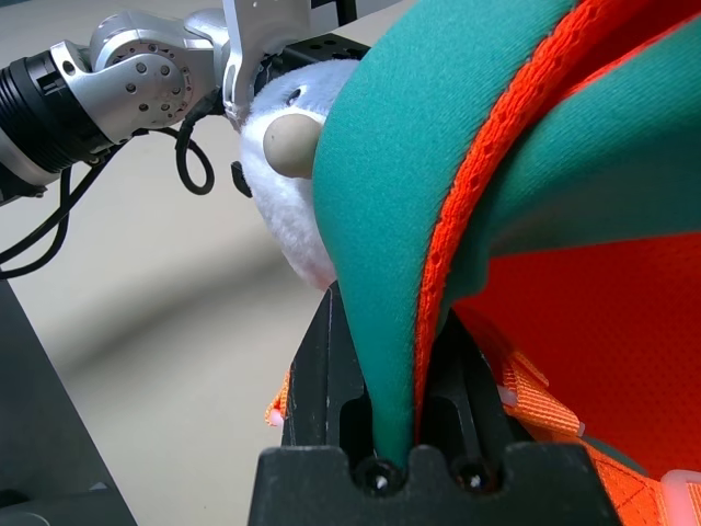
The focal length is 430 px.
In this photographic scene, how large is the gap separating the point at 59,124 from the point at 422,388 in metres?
0.26

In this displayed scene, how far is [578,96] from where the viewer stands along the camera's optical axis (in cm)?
6.1

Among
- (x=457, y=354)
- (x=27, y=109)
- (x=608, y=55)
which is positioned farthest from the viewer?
(x=27, y=109)

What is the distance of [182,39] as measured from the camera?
0.821ft

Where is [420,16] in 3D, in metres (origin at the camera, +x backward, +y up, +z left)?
(-0.071, 0.041, -0.013)

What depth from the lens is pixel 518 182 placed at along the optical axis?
0.216 feet

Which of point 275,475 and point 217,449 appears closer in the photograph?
point 275,475

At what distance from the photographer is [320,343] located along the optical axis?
0.09 m

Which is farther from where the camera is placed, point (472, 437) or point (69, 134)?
point (69, 134)

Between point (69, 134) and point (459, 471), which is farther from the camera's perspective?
point (69, 134)

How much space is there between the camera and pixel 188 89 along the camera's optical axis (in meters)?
0.26

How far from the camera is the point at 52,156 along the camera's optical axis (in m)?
0.25

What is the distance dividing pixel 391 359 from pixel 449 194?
0.03 metres

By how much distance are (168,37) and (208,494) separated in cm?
26.1

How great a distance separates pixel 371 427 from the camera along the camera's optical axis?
0.259 ft

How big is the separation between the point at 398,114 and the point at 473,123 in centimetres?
1.3

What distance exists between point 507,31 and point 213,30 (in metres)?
0.24

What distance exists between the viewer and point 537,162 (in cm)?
6.4

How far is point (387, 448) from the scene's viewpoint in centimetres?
7.7

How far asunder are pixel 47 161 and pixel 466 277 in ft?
0.89

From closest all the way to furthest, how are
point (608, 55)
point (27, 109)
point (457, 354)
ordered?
point (608, 55)
point (457, 354)
point (27, 109)

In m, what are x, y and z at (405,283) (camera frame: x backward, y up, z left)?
(-0.071, -0.004, -0.010)

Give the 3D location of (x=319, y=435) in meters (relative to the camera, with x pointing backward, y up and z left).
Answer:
(-0.071, -0.029, 0.004)
